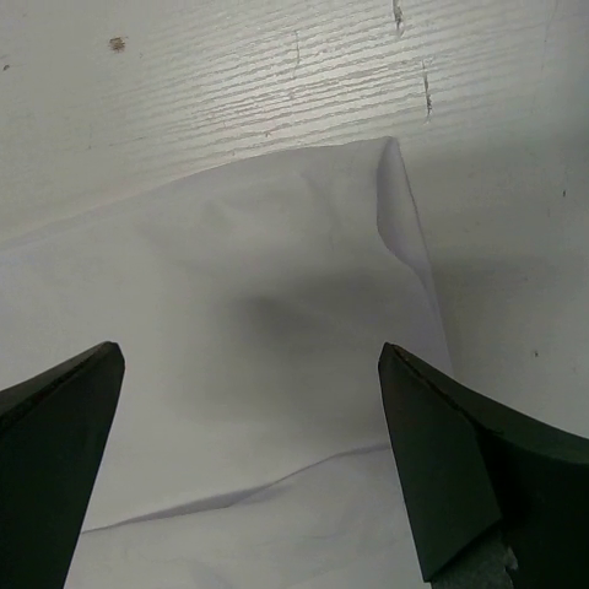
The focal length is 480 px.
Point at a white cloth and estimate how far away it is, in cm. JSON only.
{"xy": [249, 287], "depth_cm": 21.7}
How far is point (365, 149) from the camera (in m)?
0.188
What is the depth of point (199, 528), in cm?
27.1
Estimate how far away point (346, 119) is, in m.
0.186
